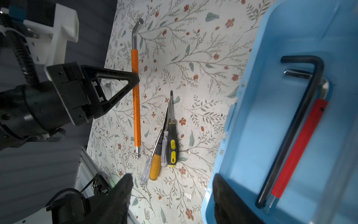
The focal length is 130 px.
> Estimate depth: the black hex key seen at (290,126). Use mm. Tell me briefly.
Maybe 161 mm.
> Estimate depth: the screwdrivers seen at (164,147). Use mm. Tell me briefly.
Maybe 274 mm.
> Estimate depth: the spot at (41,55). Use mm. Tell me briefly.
Maybe 157 mm.
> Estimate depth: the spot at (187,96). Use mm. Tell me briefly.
Maybe 276 mm.
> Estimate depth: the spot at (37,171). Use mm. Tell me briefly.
Maybe 501 mm.
